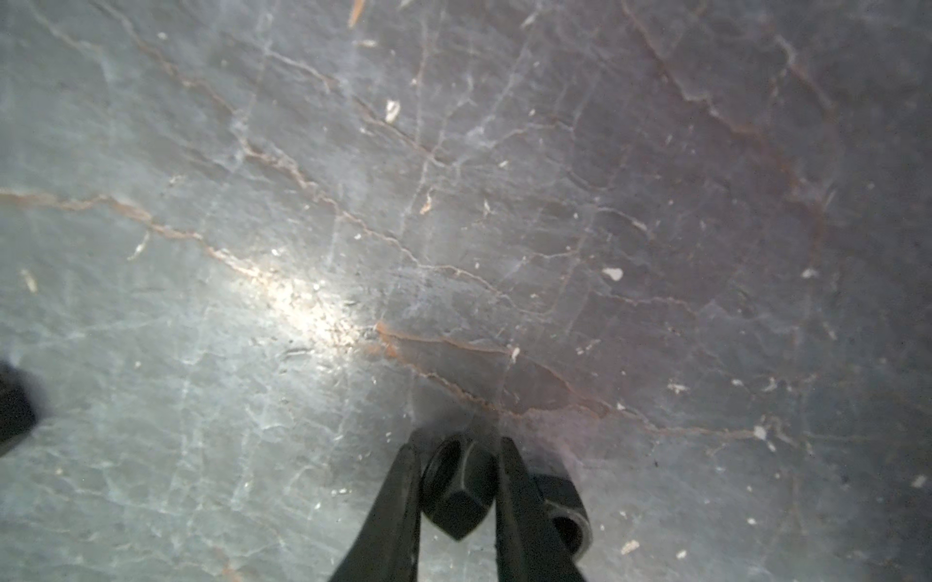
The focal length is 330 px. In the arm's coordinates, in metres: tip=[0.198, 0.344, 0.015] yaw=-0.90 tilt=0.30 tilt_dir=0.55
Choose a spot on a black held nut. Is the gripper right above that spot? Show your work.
Black held nut: pixel (457, 491)
Spot straight below the gripper: (454, 465)
Gap right in the picture: about 0.000 m
Gap up in the picture: about 0.004 m
Picture right, in the arm's axes = (cos(yaw), sin(yaw)) = (cos(-0.90), sin(-0.90)) = (0.622, -0.783)
Picture up, in the arm's axes = (-sin(yaw), cos(yaw)) = (0.783, 0.622)
Move = gap right * picture right + gap up * picture up = 0.000 * (0.622, -0.783) + 0.004 * (0.783, 0.622) = (0.003, 0.002) m
Goal = tip + move = (0.198, 0.344) + (0.003, 0.002) = (0.201, 0.346) m
Distance to move = sqrt(0.003^2 + 0.002^2) = 0.004 m
Lined up (within 0.02 m)? 0.004 < 0.02, so yes
